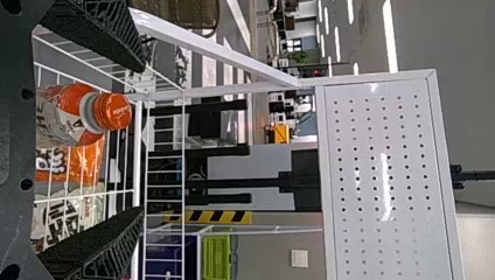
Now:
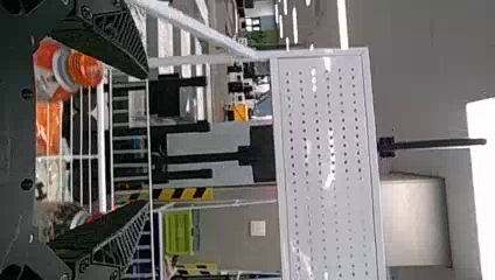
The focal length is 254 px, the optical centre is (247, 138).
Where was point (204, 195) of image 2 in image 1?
[243, 219]
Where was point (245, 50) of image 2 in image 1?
[289, 79]
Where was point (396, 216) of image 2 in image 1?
[467, 257]
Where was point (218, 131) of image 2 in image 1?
[259, 154]
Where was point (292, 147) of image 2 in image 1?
[342, 188]
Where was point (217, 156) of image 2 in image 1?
[257, 182]
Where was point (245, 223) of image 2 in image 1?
[286, 252]
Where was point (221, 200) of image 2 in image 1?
[260, 225]
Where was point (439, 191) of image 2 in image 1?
out of view
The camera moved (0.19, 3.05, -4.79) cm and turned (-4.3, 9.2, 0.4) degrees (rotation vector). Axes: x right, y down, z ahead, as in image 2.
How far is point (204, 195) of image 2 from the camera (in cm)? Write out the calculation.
Same point in image 1: (243, 219)
Lens distortion: small
Corrected for the turn = (243, 219) rotated by (4.3, -9.2, -0.4) degrees = (203, 200)
Shift in y = 200 - 195 = 5 px, too small to triangulate
Depth ≈ 203.6 cm
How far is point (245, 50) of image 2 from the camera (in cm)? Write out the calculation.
Same point in image 1: (289, 79)
Lens distortion: small
Corrected for the turn = (289, 79) rotated by (4.3, -9.2, -0.4) degrees = (248, 59)
Shift in y = 59 - 50 = 9 px, too small to triangulate
Depth ≈ 46.4 cm
